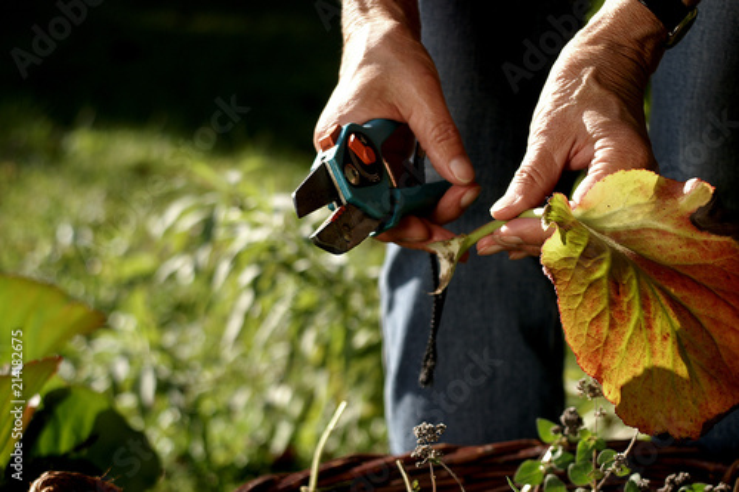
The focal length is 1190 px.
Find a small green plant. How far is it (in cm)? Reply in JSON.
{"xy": [587, 458], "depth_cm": 84.6}
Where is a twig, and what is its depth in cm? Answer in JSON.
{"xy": [321, 449], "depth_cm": 80.7}
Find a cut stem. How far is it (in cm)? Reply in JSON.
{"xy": [464, 244], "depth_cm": 83.5}
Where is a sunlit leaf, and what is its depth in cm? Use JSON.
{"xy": [90, 439], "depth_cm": 91.0}
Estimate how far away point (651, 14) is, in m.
0.859
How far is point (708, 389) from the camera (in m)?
0.772
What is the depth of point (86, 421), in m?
0.913
